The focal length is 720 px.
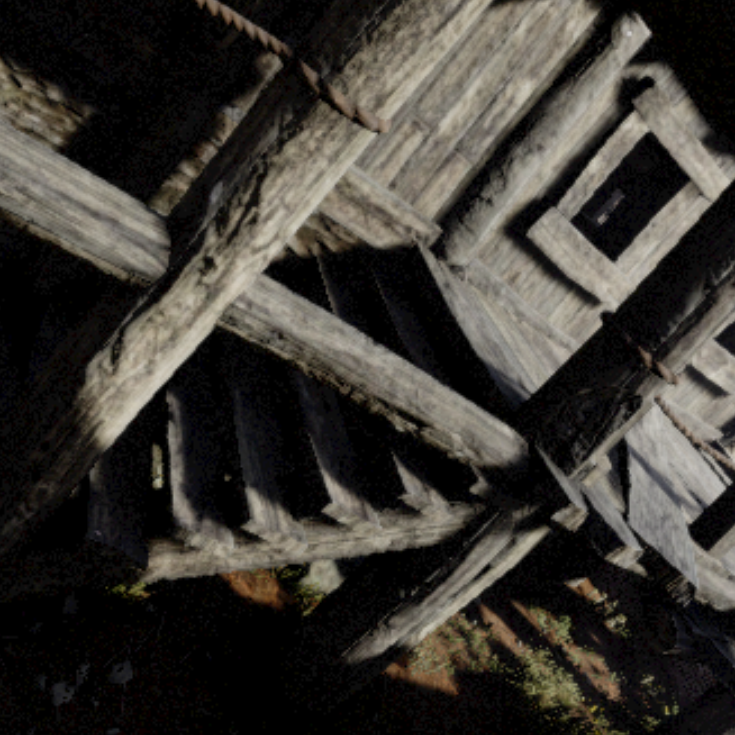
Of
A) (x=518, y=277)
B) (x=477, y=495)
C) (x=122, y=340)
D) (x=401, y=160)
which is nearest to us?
(x=122, y=340)

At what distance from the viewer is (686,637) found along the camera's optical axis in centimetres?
554

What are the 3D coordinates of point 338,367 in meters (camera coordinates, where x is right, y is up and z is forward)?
(-0.14, 0.01, 3.19)

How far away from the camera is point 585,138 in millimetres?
5673

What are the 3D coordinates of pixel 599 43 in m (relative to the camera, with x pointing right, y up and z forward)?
(1.63, 2.32, 5.07)

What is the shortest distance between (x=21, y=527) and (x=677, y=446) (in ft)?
19.1

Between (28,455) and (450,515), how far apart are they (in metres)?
2.09

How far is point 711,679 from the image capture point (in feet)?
34.6

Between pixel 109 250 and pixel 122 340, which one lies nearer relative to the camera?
pixel 109 250

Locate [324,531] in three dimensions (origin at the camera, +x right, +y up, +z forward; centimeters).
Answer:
(-24, -83, 385)

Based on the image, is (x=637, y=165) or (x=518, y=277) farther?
(x=637, y=165)

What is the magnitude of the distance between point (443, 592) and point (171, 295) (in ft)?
8.13

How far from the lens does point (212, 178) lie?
2549 millimetres

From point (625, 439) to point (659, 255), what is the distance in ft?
6.85

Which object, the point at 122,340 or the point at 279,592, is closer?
the point at 122,340

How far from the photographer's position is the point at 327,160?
2.53m

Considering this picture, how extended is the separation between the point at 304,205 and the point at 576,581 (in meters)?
8.06

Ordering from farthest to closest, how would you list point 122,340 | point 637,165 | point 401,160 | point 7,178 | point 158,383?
1. point 637,165
2. point 401,160
3. point 158,383
4. point 122,340
5. point 7,178

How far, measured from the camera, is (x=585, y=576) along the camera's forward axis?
9.51 metres

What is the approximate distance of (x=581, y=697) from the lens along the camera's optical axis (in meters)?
7.67

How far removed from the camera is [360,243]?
17.9ft

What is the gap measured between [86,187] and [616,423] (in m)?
2.91

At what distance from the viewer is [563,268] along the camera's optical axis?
6.25 metres
